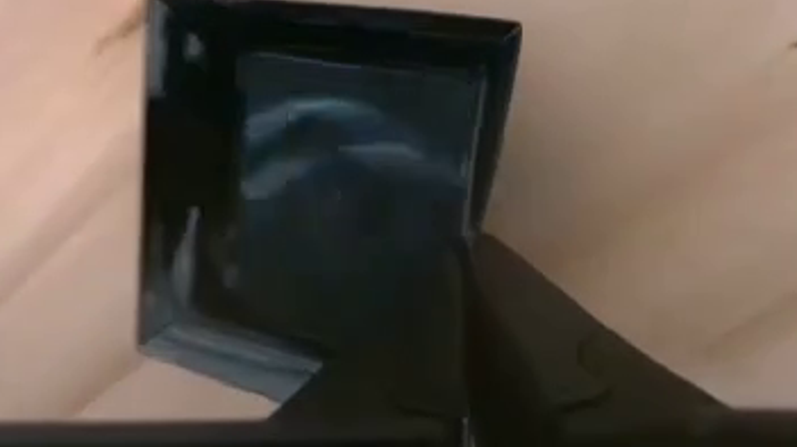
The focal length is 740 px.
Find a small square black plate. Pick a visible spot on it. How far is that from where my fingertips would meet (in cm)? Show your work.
Where the fingertips would meet: pixel (461, 268), depth ≈ 10.9 cm
Small square black plate: pixel (328, 123), depth ≈ 10.6 cm
Forward = object depth − fingertip depth = 10.6 − 10.9 = -0.3 cm
Right of the fingertips ≈ -1.9 cm
Down from the fingertips ≈ -2.1 cm
Distance = √(forward² + right² + down²) = √((-0.3)² + (-1.9)² + (-2.1)²) = 2.8 cm
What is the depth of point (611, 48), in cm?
10.9
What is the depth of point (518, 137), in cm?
11.5
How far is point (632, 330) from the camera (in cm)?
11.3
